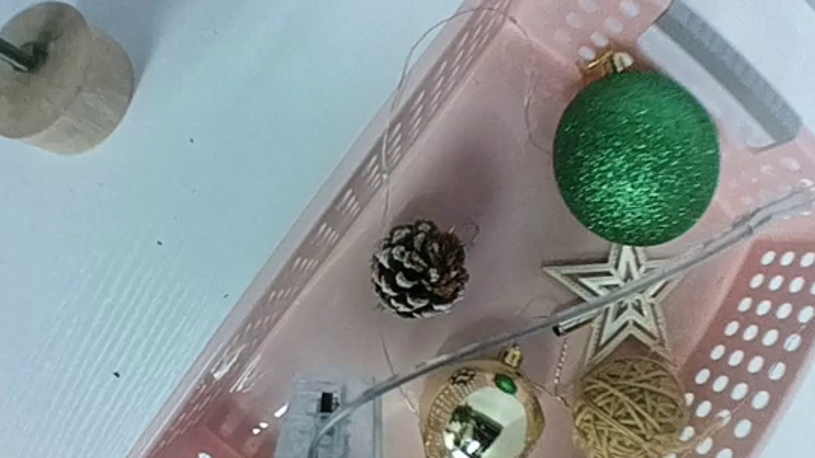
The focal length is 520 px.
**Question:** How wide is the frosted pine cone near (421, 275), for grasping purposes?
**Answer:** ~0.040 metres.

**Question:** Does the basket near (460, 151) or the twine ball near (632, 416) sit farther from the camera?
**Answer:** The basket.

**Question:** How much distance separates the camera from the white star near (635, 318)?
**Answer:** ~0.232 metres.

